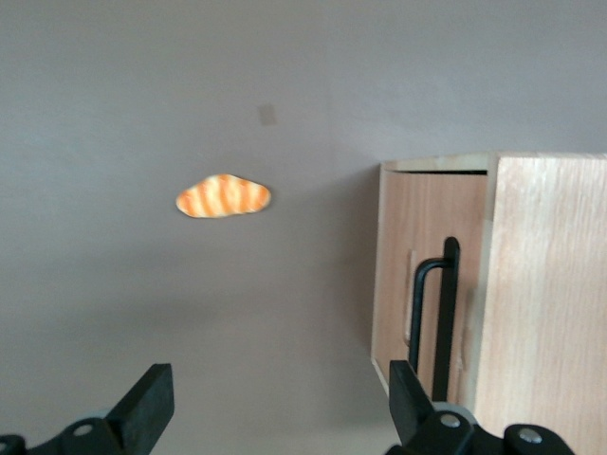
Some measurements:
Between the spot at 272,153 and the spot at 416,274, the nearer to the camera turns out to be the spot at 416,274.
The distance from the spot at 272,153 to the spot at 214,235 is 15.9 centimeters.
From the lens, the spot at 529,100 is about 58.5 centimeters away.
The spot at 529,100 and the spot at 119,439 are 68.7 centimeters apart.
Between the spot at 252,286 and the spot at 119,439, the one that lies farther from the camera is the spot at 252,286.
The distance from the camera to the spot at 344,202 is 59.2 centimeters.
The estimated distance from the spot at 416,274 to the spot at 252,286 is 32.0 centimeters.
